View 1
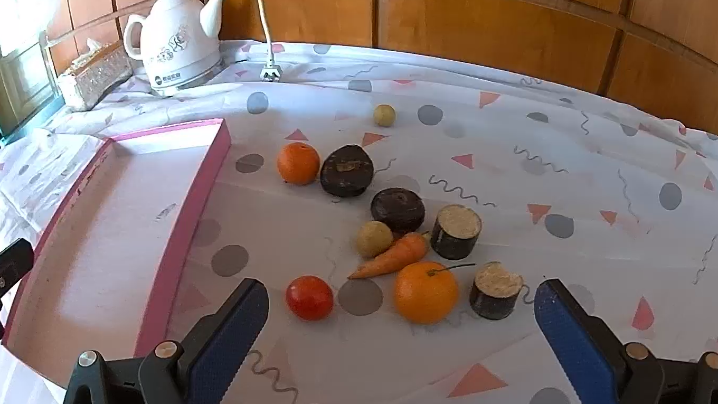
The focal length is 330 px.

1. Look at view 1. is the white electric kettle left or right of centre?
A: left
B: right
A: left
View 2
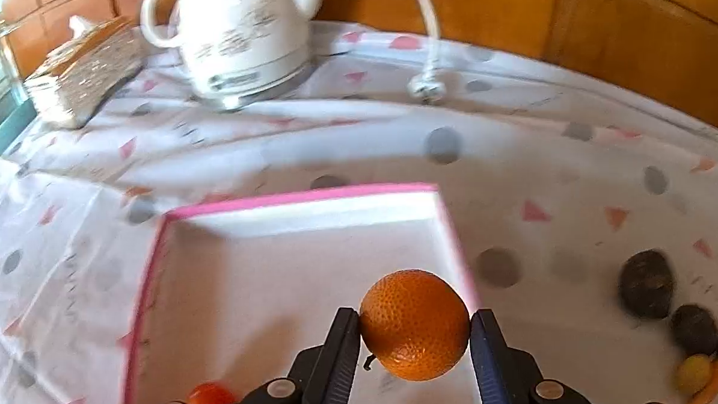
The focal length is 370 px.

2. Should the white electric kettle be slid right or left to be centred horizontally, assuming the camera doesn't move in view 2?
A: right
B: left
A: right
